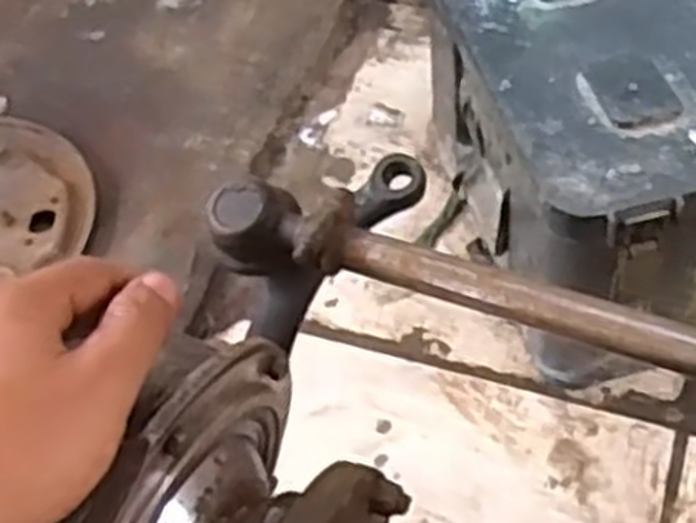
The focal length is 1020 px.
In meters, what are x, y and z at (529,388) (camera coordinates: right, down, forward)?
(0.150, 0.102, 0.844)

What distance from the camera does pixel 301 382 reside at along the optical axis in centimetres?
85.0

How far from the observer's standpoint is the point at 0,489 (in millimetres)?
326

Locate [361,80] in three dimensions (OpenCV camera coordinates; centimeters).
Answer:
(1.5, -19.0, 106.1)

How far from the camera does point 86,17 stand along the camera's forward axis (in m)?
1.126

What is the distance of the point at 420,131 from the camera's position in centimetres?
102.2

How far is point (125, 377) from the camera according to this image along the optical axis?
358 mm

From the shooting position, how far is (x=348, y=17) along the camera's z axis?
1109 mm

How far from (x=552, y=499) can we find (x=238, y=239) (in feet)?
1.257

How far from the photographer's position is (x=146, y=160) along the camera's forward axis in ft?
3.286

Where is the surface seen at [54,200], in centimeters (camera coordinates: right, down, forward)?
(-26.4, -5.8, 95.8)

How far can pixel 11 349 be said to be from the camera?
33.8 cm

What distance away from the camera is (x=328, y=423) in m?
0.831

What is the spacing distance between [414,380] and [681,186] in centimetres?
28.7
